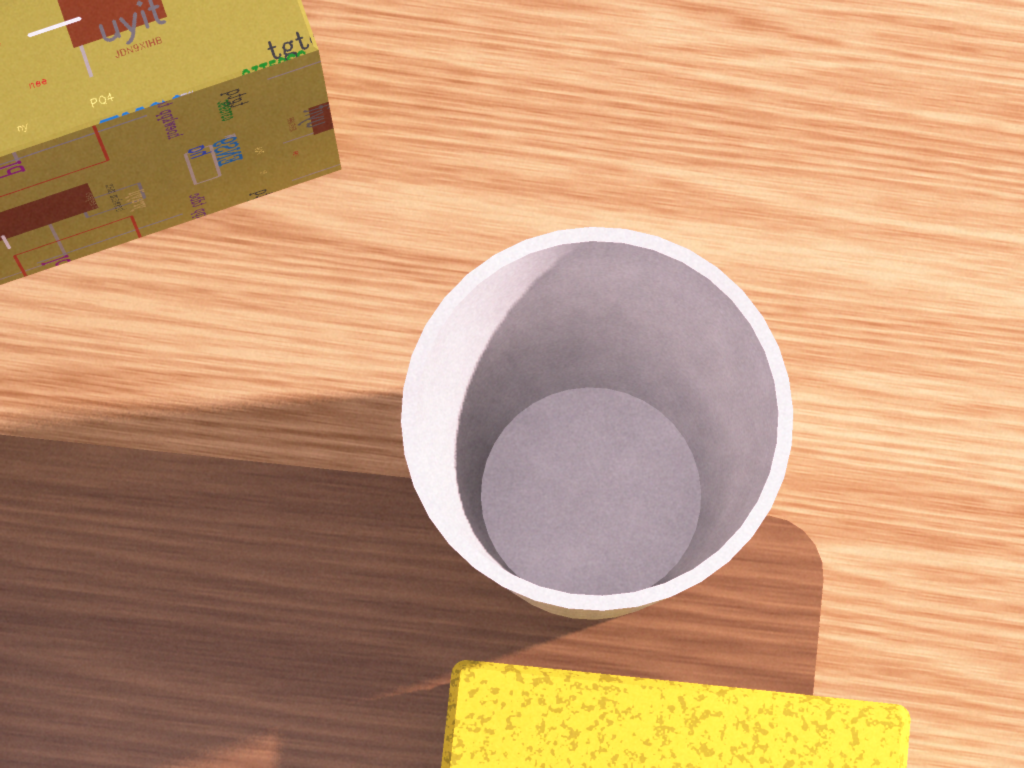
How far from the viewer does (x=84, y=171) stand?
2.569ft

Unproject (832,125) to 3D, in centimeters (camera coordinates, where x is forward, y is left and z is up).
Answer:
(85.1, -7.5, 6.1)

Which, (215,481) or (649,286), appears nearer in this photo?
(649,286)

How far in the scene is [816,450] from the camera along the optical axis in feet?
2.736

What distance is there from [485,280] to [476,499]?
84mm

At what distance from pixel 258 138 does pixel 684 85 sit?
0.361ft

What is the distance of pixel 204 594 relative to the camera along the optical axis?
82.7 cm

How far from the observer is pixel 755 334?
747 millimetres

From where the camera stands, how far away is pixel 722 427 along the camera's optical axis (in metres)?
0.796

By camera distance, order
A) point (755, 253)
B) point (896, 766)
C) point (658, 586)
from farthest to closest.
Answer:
point (755, 253)
point (896, 766)
point (658, 586)

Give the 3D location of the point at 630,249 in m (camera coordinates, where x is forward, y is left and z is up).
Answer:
(0.754, -0.025, 0.028)

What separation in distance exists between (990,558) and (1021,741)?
0.139ft

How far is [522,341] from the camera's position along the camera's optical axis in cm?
79.4

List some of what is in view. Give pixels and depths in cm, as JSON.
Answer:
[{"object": "cup", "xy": [597, 420], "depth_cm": 83.1}]

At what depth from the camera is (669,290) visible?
767 mm

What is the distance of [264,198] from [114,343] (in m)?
0.049

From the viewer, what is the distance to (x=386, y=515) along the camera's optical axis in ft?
2.726

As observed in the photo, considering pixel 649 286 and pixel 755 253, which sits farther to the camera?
pixel 755 253
